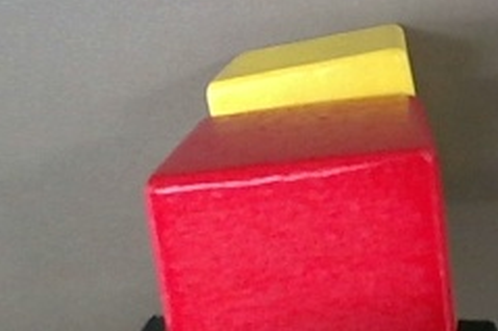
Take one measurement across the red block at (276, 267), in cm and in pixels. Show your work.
True span ≈ 4.9 cm
Edges: (160, 280), (446, 249)
Span in the image = √((446 − 160)² + (280 − 249)²) = 288 px
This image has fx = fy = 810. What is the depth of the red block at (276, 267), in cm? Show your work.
Depth = focal length × true span ÷ span in the image = 810 × 4.9 ÷ 288 = 13.8 cm
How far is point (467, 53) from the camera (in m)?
0.23
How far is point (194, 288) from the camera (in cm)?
13.9
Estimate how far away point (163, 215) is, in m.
0.14
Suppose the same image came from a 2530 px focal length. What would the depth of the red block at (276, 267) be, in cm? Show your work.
Depth = focal length × true span ÷ span in the image = 2530 × 4.9 ÷ 288 = 43.0 cm
